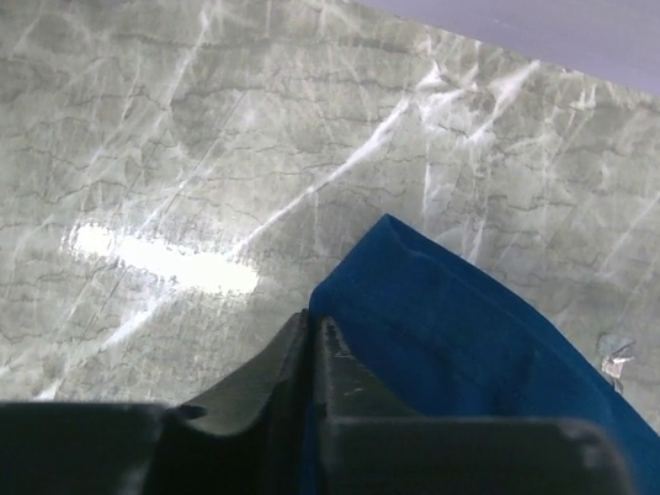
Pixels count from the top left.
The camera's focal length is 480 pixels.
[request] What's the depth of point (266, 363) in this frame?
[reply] I'd say 10.0 cm.
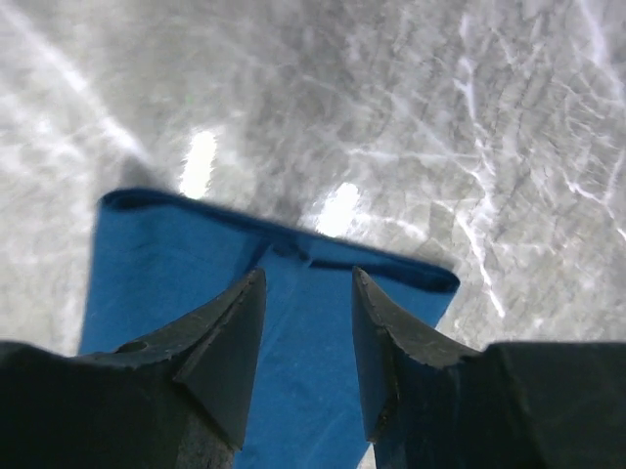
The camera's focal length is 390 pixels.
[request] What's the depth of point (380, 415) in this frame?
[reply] I'd say 7.7 cm.
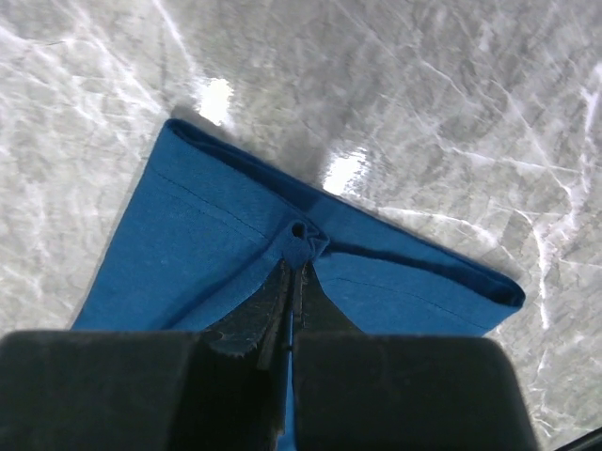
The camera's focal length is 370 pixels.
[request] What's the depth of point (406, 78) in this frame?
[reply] I'd say 13.7 cm.
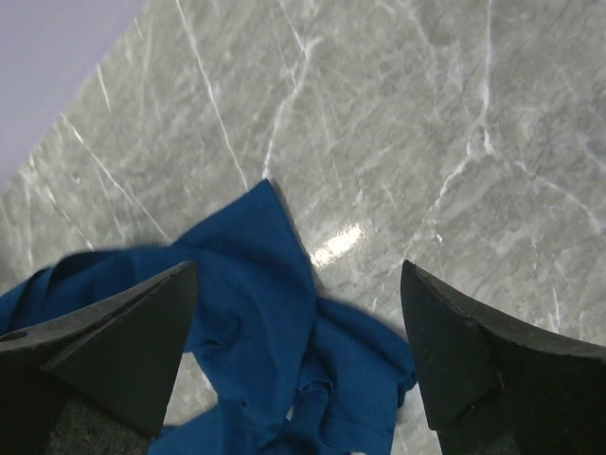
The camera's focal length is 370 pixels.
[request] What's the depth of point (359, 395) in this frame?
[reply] I'd say 34.0 cm.
